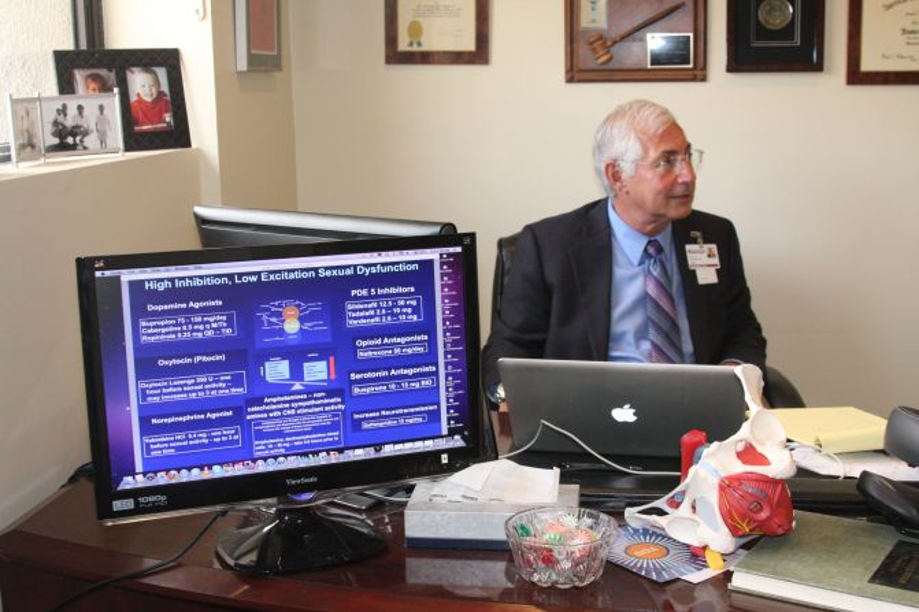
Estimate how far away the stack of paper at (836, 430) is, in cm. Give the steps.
Endpoints: (782, 425), (887, 423)
Actual span: about 17.9 cm
Apparent span = sqrt((887 - 782)^2 + (425 - 423)^2) = 105 px
Focal length: about 1090 px
Depth = focal length * actual span / apparent span = 1090 * 17.9 / 105 = 185.8 cm
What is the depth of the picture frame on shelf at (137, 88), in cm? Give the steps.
Endpoints: (58, 93), (184, 93)
Actual span: about 31.5 cm
Apparent span = 184 - 58 = 126 px
Depth = focal length * actual span / apparent span = 1090 * 31.5 / 126 = 272.5 cm
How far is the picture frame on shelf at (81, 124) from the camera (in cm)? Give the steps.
Endpoints: (41, 127), (121, 122)
Actual span: about 17.8 cm
Apparent span = sqrt((121 - 41)^2 + (127 - 122)^2) = 80 px
Depth = focal length * actual span / apparent span = 1090 * 17.8 / 80 = 242.5 cm
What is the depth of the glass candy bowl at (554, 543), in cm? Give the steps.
Endpoints: (504, 529), (616, 529)
Actual span: about 14.5 cm
Apparent span = 616 - 504 = 112 px
Depth = focal length * actual span / apparent span = 1090 * 14.5 / 112 = 141.1 cm
